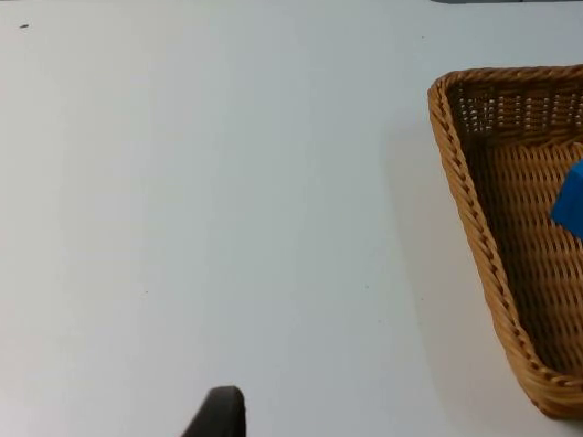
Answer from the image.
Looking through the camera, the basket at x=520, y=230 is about 20.5 inches away.
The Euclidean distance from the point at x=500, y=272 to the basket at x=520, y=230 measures 4.3 inches.
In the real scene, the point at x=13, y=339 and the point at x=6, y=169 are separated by 7.1 inches, point to point.
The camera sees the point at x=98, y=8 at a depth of 30.0 inches.
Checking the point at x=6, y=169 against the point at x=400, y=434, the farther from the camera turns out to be the point at x=6, y=169.
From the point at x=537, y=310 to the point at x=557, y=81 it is 8.1 inches.
